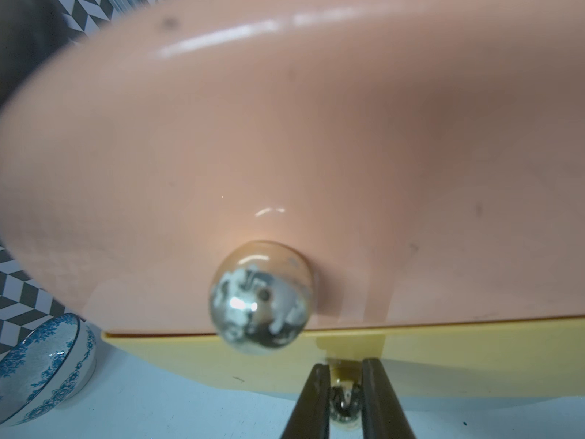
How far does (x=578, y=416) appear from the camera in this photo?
143 mm

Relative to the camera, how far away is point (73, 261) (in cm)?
7.0

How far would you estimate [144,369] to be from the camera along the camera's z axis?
1.048ft

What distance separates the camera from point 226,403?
24.3 cm

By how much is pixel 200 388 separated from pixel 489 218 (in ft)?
1.003

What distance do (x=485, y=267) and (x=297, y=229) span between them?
0.043m

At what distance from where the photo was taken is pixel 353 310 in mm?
68

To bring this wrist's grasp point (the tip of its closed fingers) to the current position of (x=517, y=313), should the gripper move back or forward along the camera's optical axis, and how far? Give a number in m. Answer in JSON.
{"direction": "back", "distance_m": 0.032}

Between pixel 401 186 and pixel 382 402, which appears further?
pixel 382 402

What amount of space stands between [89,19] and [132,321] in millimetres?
664

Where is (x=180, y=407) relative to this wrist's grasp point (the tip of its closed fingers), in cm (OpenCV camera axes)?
(-13.1, 12.5, 17.2)

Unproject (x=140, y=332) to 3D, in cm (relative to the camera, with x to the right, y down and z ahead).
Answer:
(-5.6, 4.0, 10.0)

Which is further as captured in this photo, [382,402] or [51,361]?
[51,361]

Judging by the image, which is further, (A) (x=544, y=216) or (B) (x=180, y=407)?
(B) (x=180, y=407)

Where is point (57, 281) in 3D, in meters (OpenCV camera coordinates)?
(-0.065, 0.016, 0.078)

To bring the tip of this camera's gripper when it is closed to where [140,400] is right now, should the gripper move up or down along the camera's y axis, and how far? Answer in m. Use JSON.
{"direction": "down", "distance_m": 0.134}

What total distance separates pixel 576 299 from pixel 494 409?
7.31 inches

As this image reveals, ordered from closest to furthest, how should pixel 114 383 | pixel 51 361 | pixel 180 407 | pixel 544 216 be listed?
pixel 544 216
pixel 180 407
pixel 114 383
pixel 51 361

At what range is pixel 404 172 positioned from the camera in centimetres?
4.1

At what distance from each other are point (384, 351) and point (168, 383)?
0.296m

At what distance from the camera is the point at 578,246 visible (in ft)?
0.136

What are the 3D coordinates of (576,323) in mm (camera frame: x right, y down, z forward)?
(77, 26, 55)

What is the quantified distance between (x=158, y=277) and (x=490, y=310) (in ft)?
0.291

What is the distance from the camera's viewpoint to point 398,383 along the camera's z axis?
9.5 centimetres

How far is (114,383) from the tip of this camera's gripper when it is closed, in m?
0.356

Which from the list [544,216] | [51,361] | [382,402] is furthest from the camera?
[51,361]

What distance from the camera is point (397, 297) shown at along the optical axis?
0.062 meters
